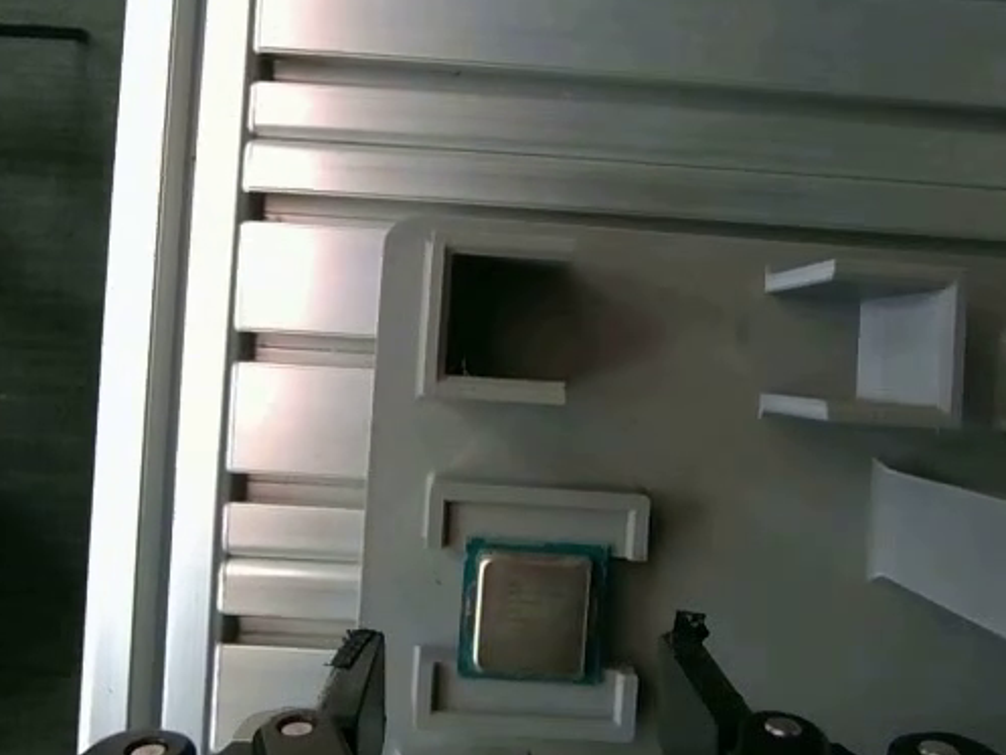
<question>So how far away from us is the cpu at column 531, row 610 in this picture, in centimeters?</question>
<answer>20.6 cm</answer>
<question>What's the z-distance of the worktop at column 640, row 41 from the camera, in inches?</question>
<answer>9.1 in</answer>
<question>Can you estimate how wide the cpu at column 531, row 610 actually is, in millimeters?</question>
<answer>36 mm</answer>
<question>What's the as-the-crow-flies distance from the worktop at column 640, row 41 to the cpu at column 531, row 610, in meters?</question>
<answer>0.161 m</answer>
